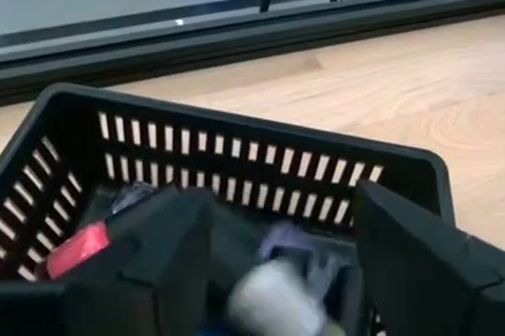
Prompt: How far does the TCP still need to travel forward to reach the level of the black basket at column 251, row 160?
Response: 0.061 m

